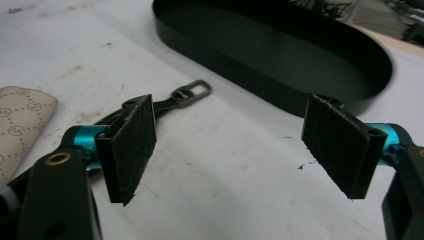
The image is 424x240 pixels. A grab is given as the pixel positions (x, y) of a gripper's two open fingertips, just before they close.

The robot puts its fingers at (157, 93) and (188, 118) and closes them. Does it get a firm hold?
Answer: Yes

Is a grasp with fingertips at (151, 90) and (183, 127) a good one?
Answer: Yes

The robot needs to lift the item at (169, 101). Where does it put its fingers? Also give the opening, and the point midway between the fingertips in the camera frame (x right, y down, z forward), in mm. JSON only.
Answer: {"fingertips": [[165, 89], [189, 113]], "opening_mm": 41, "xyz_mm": [-33, -18, 211]}

